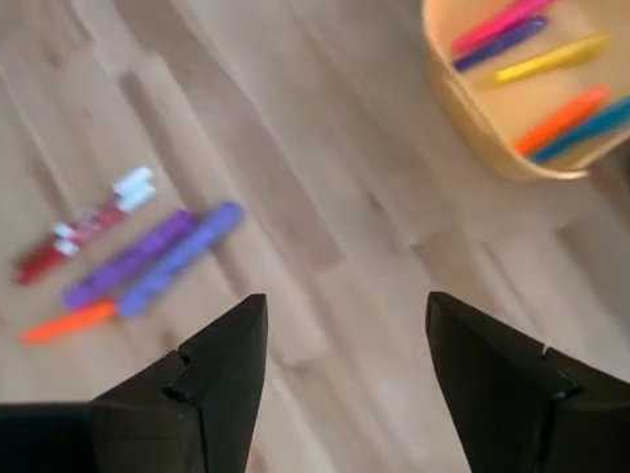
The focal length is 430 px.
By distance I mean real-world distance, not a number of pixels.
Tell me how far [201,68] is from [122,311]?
0.673 feet

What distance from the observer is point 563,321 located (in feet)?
0.99

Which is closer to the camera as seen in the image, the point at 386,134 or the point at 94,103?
the point at 386,134

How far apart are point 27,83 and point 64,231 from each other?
14.1 cm

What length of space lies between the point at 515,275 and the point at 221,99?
0.864ft

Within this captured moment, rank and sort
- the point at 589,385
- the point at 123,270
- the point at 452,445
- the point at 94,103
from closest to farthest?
the point at 589,385 → the point at 452,445 → the point at 123,270 → the point at 94,103

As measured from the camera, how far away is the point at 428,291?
1.032 ft

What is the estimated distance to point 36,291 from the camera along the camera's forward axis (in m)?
0.35

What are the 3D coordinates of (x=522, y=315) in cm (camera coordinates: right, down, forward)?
(14.8, 5.6, 30.6)

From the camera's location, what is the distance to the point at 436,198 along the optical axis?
32.0 cm

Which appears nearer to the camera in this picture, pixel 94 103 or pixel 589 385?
pixel 589 385

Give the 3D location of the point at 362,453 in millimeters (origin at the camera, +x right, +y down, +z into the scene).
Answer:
(34, 157, 310)

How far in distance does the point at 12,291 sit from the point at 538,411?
1.339 feet

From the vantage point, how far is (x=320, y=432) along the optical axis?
1.032ft

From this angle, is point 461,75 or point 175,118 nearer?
point 461,75

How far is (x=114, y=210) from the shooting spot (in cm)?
34.3

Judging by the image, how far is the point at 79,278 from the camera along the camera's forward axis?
0.35 metres

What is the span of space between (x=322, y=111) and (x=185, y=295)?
18.0cm

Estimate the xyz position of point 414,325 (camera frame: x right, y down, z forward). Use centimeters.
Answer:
(7.2, 6.5, 31.4)

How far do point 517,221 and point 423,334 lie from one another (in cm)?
10.7

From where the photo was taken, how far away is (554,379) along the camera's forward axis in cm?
6.3

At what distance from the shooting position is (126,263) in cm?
33.0

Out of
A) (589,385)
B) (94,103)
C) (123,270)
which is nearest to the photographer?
(589,385)
